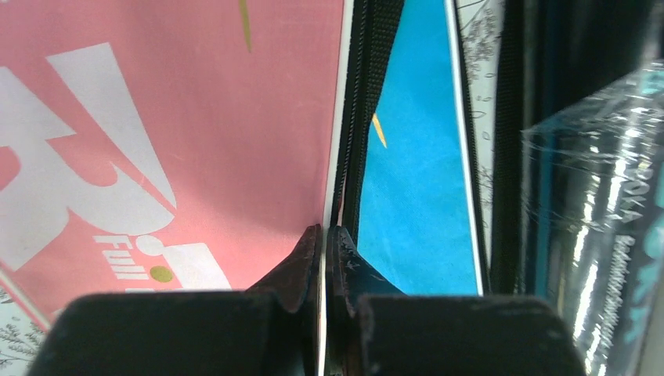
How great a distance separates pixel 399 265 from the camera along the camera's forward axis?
0.655 feet

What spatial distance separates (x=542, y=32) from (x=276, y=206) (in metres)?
0.147

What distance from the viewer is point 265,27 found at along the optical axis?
0.477 feet

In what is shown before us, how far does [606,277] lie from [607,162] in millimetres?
65

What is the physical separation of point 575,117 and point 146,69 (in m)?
0.191

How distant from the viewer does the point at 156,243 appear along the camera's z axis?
195mm

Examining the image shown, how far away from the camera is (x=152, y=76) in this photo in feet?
0.510

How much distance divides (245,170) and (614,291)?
0.199m

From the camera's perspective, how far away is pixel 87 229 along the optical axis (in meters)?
0.191

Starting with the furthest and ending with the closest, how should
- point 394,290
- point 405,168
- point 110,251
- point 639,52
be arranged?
point 110,251
point 405,168
point 639,52
point 394,290

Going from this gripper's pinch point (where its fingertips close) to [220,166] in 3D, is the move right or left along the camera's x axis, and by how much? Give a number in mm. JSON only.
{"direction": "left", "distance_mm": 56}

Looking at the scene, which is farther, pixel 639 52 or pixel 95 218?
pixel 95 218

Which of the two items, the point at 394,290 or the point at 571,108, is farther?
the point at 571,108

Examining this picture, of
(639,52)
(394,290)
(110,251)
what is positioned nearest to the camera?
(394,290)

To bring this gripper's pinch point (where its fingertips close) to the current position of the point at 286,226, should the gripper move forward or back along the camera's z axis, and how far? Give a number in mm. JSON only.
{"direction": "forward", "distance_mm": 37}

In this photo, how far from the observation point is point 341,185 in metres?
0.176

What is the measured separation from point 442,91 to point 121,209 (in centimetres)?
18.2

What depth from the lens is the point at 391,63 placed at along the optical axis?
0.508 ft

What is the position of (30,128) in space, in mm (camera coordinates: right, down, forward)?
(-153, -32, 168)

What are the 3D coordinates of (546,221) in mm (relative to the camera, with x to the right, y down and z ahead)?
(111, 15, 174)

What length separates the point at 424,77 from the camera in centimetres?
15.6

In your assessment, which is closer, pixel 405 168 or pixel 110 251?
pixel 405 168

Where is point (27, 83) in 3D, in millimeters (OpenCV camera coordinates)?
(-144, -51, 156)

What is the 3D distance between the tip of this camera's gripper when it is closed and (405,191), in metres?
0.054

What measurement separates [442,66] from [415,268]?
0.114 meters

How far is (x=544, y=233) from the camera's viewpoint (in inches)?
7.04

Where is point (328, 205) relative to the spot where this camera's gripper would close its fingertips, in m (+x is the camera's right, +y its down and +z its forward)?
(-0.001, -0.011, 0.029)
